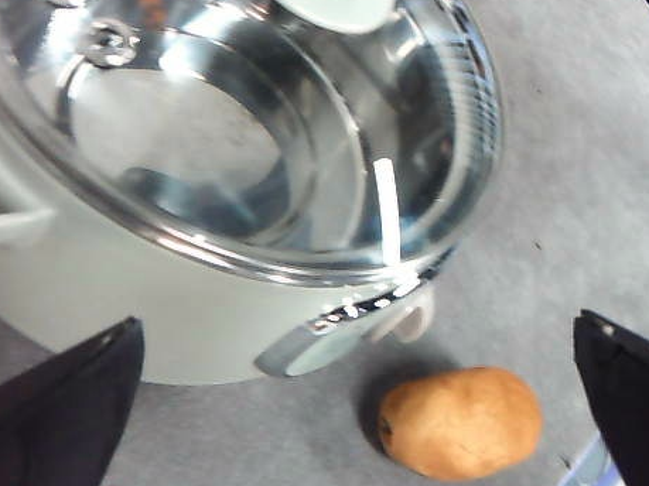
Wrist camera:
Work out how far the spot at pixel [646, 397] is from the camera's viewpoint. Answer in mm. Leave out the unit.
105
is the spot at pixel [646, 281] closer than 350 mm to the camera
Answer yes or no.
no
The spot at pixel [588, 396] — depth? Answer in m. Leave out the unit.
0.13
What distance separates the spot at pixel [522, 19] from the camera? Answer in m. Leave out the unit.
0.66
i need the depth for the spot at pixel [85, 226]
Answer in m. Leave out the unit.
0.20
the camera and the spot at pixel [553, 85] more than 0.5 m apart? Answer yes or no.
yes
